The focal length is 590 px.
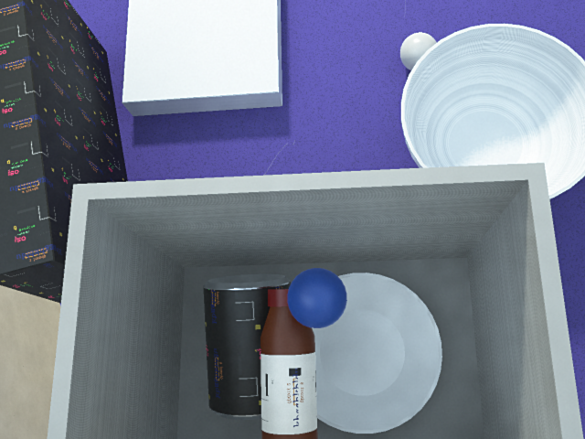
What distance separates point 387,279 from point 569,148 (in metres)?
0.215

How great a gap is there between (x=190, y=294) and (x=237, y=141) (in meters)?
0.169

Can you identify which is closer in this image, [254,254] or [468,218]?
[468,218]

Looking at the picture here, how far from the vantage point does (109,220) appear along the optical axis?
0.414 m

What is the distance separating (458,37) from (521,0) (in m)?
0.144

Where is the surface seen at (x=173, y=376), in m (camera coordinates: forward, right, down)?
(0.539, -0.109, 0.144)

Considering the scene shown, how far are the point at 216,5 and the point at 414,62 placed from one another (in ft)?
0.735

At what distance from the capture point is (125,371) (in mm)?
432

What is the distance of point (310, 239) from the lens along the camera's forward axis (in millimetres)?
486

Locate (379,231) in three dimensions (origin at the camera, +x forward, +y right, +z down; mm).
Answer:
(466, 70, 10)

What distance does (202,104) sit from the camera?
0.625m

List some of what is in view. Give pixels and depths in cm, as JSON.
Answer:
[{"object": "ball", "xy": [415, 48], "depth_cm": 59.1}, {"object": "can", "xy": [237, 341], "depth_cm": 46.7}, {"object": "bottle", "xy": [287, 373], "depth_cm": 43.1}, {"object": "box", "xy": [35, 133], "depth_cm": 44.1}]

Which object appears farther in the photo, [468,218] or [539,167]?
[468,218]

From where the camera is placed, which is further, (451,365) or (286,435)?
(451,365)

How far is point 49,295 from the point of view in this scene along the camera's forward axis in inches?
19.25

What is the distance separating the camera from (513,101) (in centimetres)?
59.2

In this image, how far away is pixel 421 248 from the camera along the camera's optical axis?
0.521 metres

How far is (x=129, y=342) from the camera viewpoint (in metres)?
0.441
